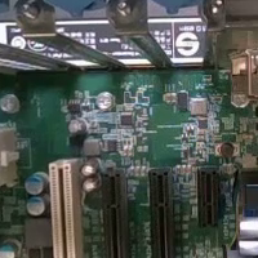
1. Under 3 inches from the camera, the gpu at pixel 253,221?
Nope
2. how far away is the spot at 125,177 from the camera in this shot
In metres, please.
0.225 metres
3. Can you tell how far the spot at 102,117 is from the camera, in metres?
0.226 metres
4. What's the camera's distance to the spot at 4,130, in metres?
0.220 metres
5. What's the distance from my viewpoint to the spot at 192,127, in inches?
8.7 inches
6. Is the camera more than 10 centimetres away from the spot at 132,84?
Yep
